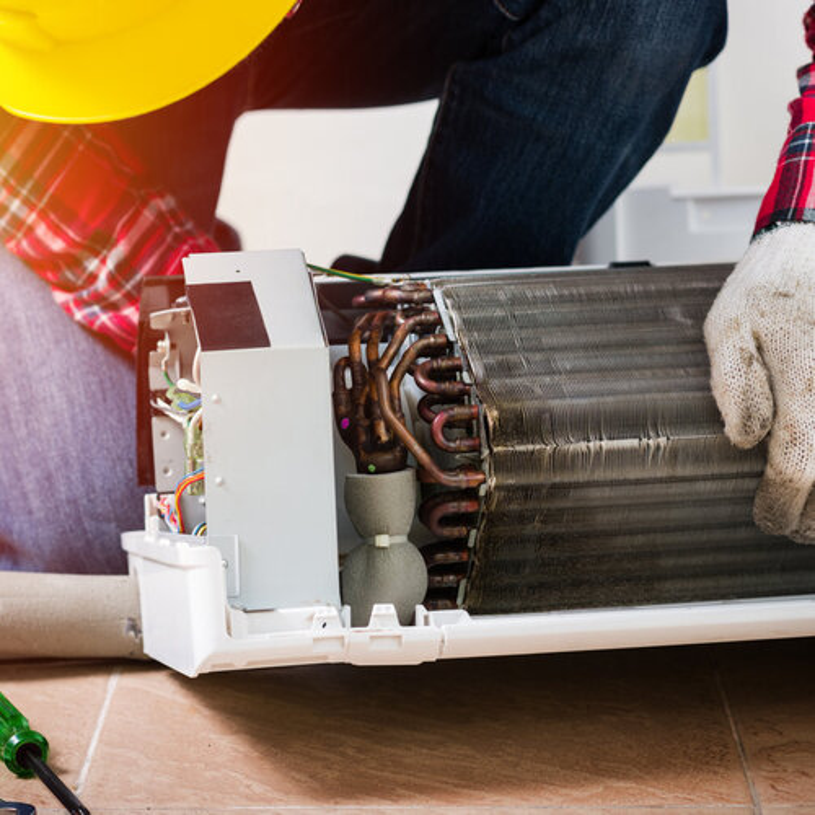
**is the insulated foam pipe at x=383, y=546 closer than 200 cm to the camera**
Yep

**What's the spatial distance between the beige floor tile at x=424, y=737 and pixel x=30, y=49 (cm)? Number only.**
56.0

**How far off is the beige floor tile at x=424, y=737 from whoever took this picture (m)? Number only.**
1.104

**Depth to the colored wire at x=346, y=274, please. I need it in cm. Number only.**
121.6

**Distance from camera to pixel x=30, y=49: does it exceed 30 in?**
Yep

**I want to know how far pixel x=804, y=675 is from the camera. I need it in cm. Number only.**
118.1

